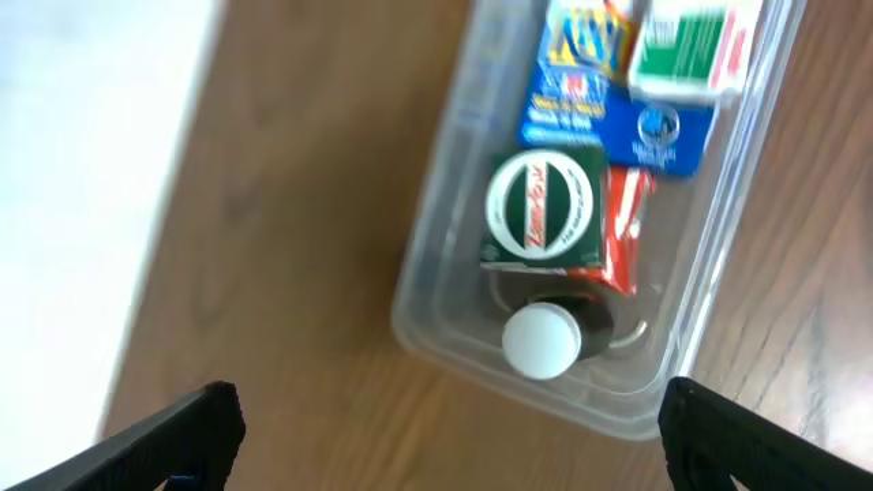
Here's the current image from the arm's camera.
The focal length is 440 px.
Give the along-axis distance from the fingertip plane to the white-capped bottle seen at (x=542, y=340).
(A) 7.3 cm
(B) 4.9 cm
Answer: (A) 7.3 cm
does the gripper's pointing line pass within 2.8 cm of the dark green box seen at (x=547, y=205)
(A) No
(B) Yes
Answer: (A) No
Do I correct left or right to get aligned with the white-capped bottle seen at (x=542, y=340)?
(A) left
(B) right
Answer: (B) right
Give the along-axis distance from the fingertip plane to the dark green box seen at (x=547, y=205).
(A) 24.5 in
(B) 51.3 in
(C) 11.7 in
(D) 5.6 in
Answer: (D) 5.6 in
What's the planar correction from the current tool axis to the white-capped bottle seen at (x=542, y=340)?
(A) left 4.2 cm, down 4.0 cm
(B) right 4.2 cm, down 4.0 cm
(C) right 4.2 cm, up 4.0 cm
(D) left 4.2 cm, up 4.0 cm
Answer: (B) right 4.2 cm, down 4.0 cm
